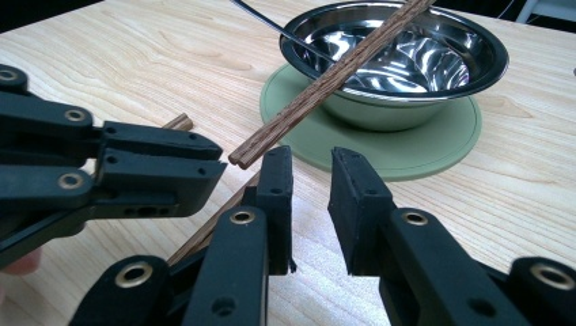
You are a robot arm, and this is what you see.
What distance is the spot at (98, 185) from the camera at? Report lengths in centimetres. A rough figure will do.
9 cm

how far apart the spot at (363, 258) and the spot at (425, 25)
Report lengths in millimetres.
212 mm

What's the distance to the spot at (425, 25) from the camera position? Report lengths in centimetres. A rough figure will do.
22 cm

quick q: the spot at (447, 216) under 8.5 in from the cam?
yes

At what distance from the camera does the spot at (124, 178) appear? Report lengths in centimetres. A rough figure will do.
9 cm

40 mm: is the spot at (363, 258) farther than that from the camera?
yes

